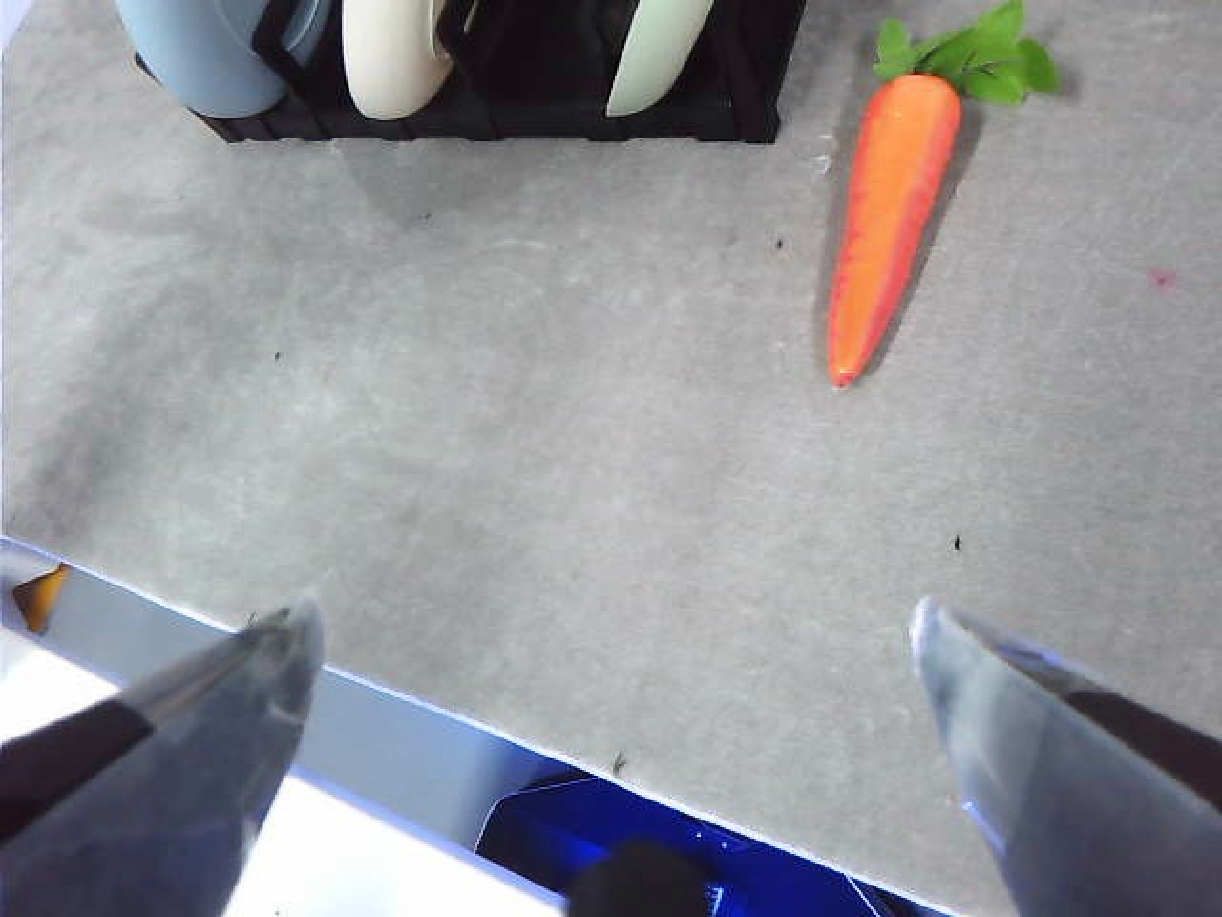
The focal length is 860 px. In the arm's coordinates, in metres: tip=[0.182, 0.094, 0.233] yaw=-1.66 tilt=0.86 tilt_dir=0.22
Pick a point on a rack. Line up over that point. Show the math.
Rack: pixel (518, 79)
Spot straight below the gripper: (820, 765)
Gap right in the image ≈ -0.131 m
Gap up in the image ≈ 0.369 m
Image right, in the arm's axes = (cos(yaw), sin(yaw)) = (cos(-1.66), sin(-1.66)) = (-0.089, -0.996)
Image up, in the arm's axes = (-sin(yaw), cos(yaw)) = (0.996, -0.089)
Move = gap right × image right + gap up × image up = -0.131 × (-0.089, -0.996) + 0.369 × (0.996, -0.089) = (0.379, 0.098) m
Target = tip + move = (0.182, 0.094) + (0.379, 0.098) = (0.561, 0.192) m
Length of the move = √(0.379² + 0.098²) = 0.391 m
Lined up before the move (within 0.02 m)? 0.391 ≥ 0.02, so no
